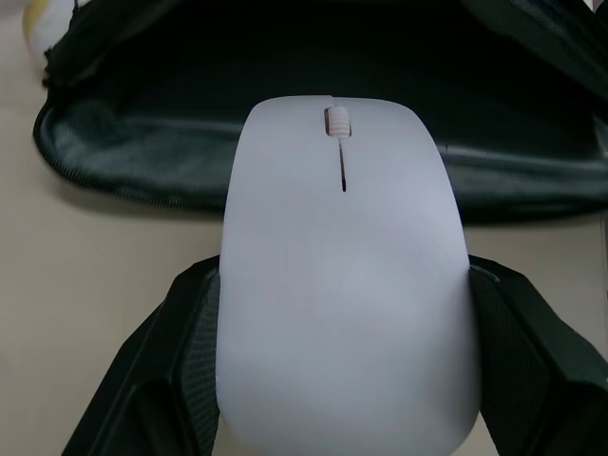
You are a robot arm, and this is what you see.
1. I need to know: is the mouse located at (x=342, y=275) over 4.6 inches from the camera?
no
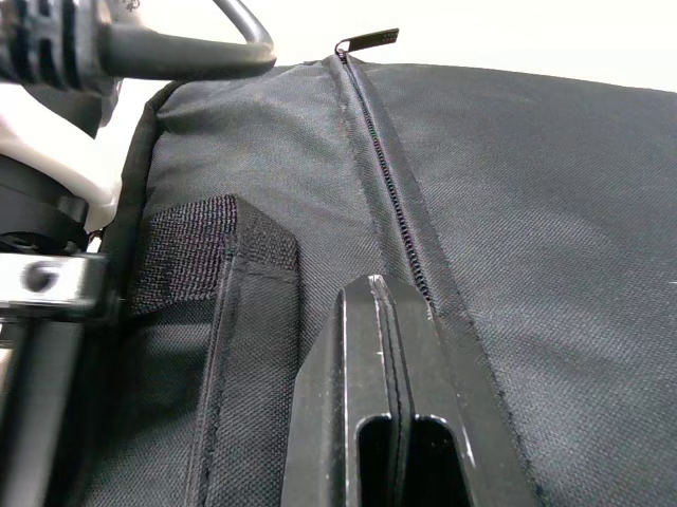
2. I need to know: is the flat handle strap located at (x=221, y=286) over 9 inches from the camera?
no
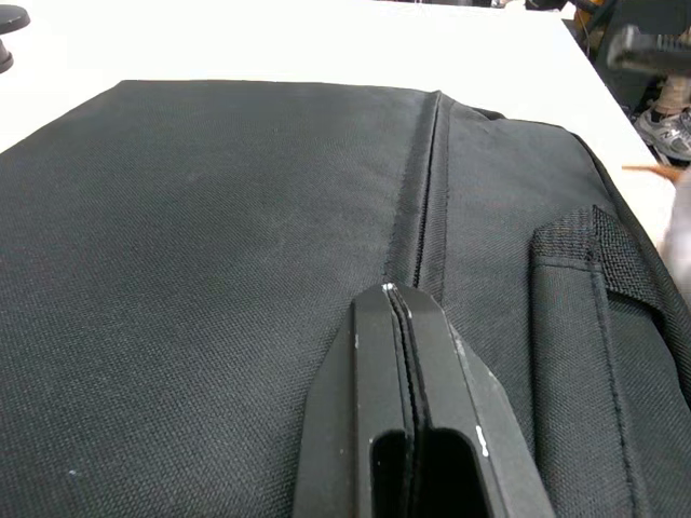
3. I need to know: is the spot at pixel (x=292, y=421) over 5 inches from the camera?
no
